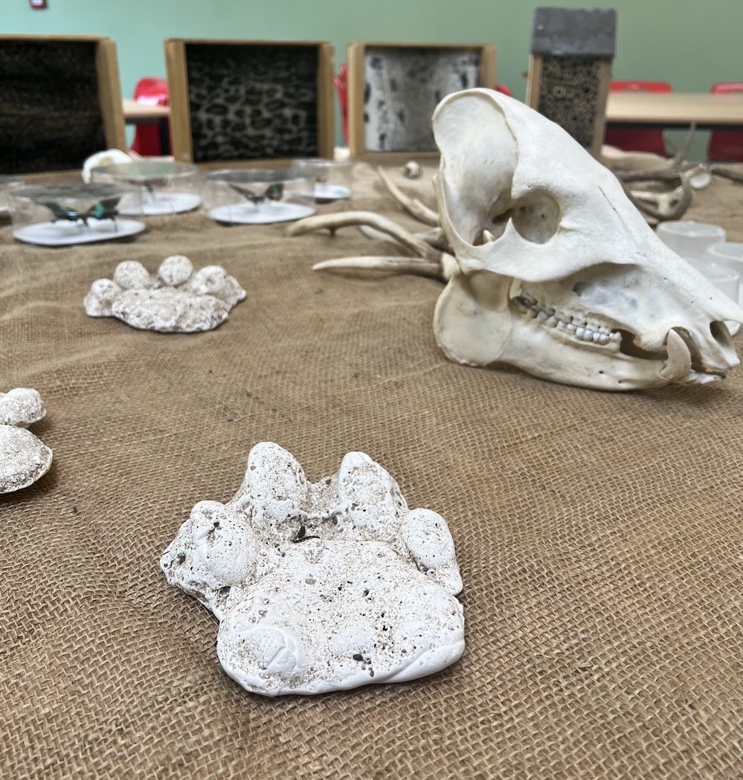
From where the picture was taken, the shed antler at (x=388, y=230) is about 1182 mm away.
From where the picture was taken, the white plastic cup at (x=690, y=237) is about 1122 mm away.
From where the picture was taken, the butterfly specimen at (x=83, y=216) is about 1200 mm away.
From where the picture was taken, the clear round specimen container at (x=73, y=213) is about 1194 mm away.
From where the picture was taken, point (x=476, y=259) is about 886 mm away.
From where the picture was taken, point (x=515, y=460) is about 835 mm away.
